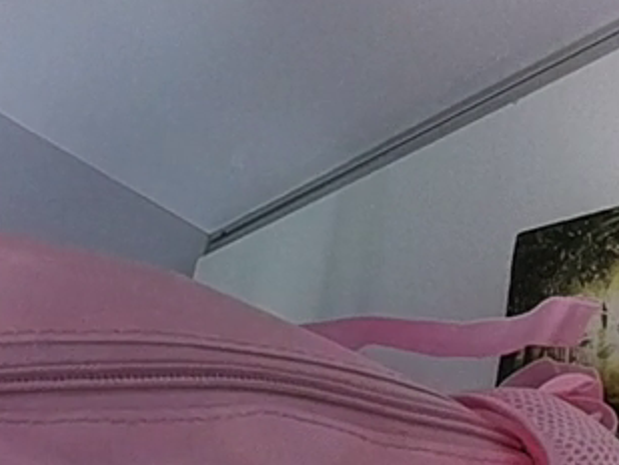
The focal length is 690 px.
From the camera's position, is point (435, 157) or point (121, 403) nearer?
point (121, 403)

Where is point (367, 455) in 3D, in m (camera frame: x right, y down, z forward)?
(0.014, 0.052, 0.155)

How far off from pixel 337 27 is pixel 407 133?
0.134 meters

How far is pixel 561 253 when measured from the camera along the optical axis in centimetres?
40.8

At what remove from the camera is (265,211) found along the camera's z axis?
821 mm

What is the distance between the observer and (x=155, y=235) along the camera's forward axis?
34.25 inches

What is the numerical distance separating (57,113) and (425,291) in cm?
47.0

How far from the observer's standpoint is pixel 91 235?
0.808 meters

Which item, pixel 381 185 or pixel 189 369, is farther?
pixel 381 185

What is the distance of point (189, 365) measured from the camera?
0.481 ft

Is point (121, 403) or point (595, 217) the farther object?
point (595, 217)

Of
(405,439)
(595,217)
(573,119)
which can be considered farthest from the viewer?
(573,119)

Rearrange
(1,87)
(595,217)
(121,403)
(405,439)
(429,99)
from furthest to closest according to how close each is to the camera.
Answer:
(1,87), (429,99), (595,217), (405,439), (121,403)

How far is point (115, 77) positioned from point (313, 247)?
0.878ft

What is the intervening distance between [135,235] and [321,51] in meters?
0.375

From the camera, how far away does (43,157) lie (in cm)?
79.1

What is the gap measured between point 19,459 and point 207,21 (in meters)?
0.529

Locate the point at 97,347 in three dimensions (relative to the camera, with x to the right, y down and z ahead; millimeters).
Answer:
(-45, 25, 142)

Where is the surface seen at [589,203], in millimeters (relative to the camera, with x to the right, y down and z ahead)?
(191, -19, 444)

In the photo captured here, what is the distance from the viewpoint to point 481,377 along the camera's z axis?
42.3 cm

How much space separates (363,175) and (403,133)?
0.192 feet

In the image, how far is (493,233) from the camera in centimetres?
50.4

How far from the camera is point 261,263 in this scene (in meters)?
0.743
